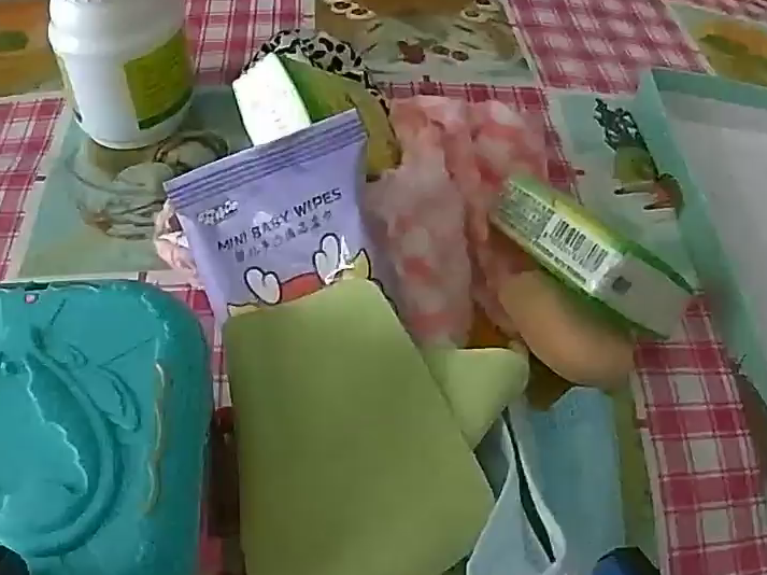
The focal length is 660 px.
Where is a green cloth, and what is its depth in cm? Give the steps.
Pixel: (365, 495)
Edges: (239, 487), (473, 457)
Span in the image = sqrt((473 - 239)^2 + (487 - 457)^2) = 236 px
Real span ≈ 6.0 cm
Distance = focal length * real span / span in the image = 660 * 6.0 / 236 = 16.8 cm
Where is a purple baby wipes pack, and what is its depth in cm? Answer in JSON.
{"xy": [269, 218], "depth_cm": 18.6}
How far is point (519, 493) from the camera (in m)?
0.15
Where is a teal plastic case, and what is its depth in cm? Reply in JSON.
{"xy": [42, 418], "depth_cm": 12.4}
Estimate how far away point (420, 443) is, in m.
0.16
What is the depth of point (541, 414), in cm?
19.5
